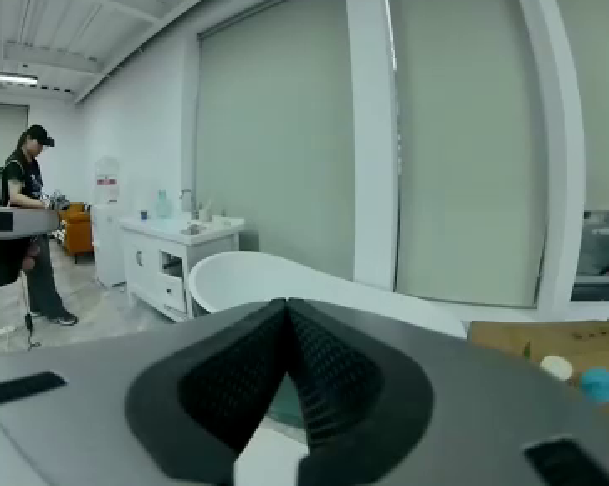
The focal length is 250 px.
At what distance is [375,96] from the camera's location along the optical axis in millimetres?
1180

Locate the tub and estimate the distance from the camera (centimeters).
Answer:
(300,279), 151.1 centimeters

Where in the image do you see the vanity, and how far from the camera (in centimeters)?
(156, 268), 162.6 centimeters

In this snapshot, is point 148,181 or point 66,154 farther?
point 66,154

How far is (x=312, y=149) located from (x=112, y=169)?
212.2 cm

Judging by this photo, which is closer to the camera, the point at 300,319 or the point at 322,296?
the point at 300,319

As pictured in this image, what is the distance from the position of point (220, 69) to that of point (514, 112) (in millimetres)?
2174

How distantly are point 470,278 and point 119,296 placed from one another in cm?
275.7

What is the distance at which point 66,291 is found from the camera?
1.92 metres

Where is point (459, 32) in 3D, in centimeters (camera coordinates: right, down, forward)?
(89.1, -108.9, 96.9)

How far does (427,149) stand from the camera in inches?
49.28

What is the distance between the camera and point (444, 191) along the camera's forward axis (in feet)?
4.19

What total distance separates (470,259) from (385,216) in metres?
0.55

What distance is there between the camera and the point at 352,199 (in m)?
1.52

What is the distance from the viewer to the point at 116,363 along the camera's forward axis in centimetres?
6.1

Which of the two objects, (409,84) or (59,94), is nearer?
(409,84)

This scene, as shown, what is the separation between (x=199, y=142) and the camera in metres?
2.03

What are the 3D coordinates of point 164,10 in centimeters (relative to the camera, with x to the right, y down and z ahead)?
(-130.3, -208.9, 150.5)

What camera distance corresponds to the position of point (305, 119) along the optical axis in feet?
5.03
